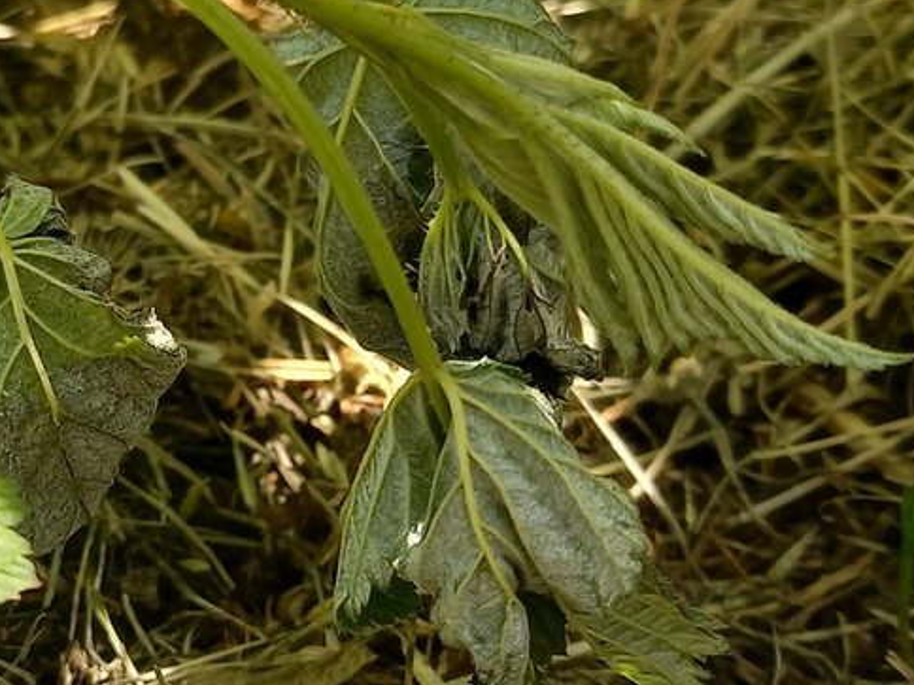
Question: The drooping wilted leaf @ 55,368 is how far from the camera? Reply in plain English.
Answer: It's about 23 centimetres away.

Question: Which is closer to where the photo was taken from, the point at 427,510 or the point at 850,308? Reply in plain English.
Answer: Should be the point at 427,510.

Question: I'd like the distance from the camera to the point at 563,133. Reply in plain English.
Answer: It's 21 centimetres away.

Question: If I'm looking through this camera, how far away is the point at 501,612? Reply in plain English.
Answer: Around 22 centimetres.

